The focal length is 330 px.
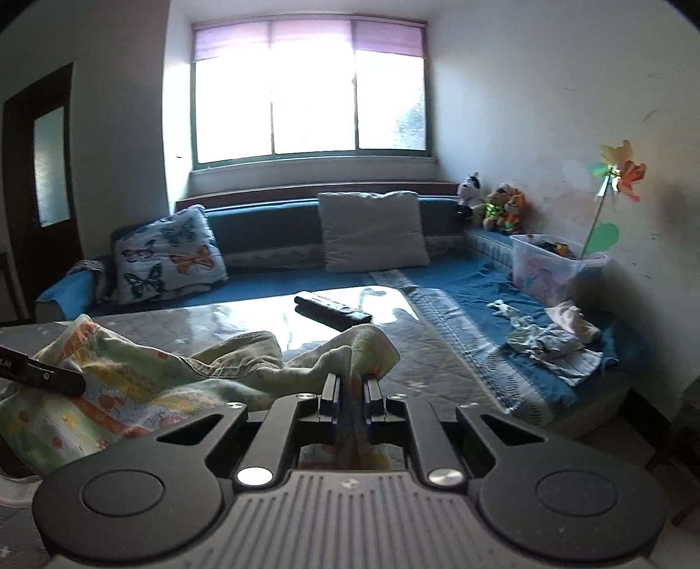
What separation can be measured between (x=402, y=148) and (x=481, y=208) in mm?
1161

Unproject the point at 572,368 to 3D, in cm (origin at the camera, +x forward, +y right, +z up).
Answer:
(83.0, 69.5, -20.5)

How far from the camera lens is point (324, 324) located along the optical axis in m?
0.534

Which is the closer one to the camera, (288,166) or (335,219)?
(335,219)

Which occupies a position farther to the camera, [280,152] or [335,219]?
[280,152]

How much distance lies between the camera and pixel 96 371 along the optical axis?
0.198 metres

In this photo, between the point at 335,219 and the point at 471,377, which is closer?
the point at 471,377

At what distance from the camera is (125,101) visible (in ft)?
4.642

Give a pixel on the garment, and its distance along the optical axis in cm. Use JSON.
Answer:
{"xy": [131, 385], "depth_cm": 21.2}

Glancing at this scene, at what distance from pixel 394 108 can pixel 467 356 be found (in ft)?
7.957

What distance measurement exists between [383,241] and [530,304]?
2.974 feet

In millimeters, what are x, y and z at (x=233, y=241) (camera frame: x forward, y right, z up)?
(1811, -697, 364)

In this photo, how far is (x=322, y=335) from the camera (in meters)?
0.504

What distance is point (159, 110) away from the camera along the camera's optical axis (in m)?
1.525

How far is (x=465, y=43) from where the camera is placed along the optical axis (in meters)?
1.713

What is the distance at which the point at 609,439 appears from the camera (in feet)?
2.999

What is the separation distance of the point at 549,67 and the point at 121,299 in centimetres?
253.9

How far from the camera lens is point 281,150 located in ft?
8.127
